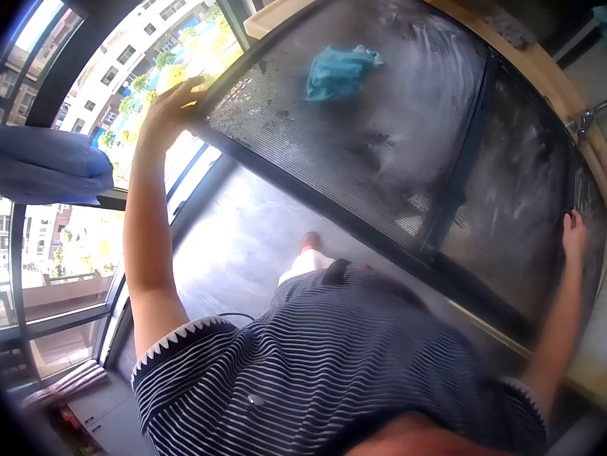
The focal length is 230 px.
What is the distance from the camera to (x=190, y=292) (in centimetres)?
134.5

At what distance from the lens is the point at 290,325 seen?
215mm

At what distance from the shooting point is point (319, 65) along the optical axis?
9.83 inches

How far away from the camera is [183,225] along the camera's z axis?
4.216 ft

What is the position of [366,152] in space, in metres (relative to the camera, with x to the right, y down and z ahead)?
(0.079, -0.096, 0.278)

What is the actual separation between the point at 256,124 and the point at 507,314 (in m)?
0.453

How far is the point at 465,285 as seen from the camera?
0.247 metres

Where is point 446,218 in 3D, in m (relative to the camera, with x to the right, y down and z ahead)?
(0.187, -0.011, 0.265)

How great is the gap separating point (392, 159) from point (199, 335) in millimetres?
296

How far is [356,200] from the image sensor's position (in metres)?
0.265

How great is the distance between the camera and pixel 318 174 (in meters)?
0.271

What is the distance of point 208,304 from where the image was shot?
1.282 m

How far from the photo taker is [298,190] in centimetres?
27.0

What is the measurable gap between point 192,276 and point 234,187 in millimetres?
644

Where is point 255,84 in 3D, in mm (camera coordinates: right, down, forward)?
(-72, -204, 285)

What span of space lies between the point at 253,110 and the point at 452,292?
0.359 meters

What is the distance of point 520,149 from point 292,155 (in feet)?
1.423

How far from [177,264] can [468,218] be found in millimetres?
1549
